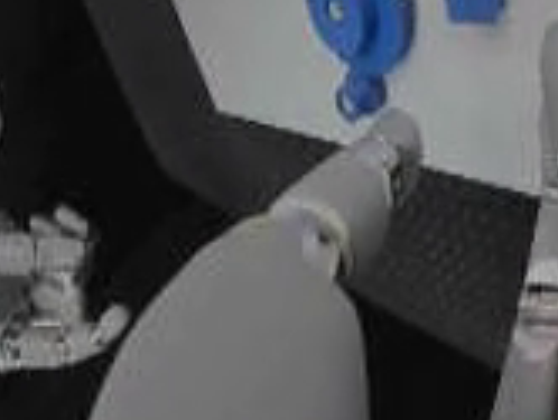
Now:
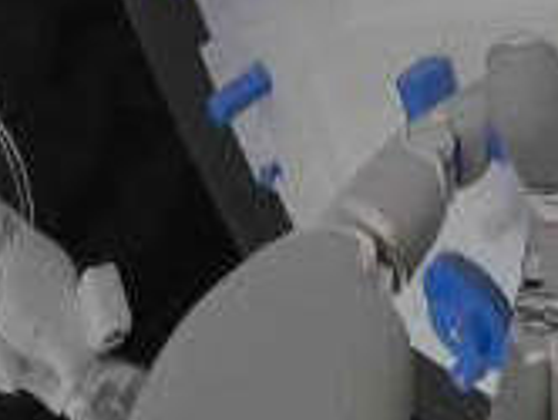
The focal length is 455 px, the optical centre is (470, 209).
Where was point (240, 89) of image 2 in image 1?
out of view
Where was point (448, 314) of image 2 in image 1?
out of view
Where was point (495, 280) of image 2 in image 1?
out of view
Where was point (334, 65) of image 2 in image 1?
out of view
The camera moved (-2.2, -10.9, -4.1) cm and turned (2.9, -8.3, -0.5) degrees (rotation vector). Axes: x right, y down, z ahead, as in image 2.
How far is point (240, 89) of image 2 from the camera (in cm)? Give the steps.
Same point in image 1: out of view, so can't triangulate
Depth by eye ≈ 22.8 cm
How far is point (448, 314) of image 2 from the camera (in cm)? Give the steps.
Same point in image 1: out of view, so can't triangulate
Depth by eye ≈ 22.7 cm
